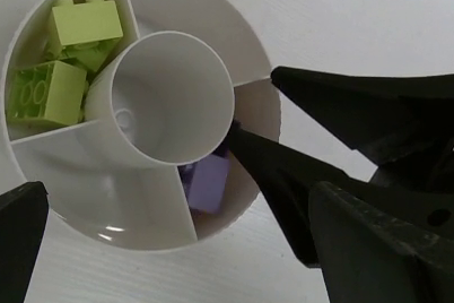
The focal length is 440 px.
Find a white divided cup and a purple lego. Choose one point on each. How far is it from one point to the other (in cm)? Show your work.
White divided cup: pixel (162, 100), depth ≈ 28.3 cm
Purple lego: pixel (202, 176), depth ≈ 24.4 cm
Offset across the image ≈ 5.2 cm
Depth offset = 28.3 - 24.4 = 3.9 cm
Straight-line distance = sqrt(offset across the image^2 + depth offset^2) = sqrt(5.2^2 + 3.9^2) = 6.5 cm
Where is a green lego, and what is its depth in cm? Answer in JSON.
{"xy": [46, 91], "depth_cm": 22.5}
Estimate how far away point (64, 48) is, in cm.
21.7
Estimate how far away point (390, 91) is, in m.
0.197
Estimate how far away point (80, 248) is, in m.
0.296
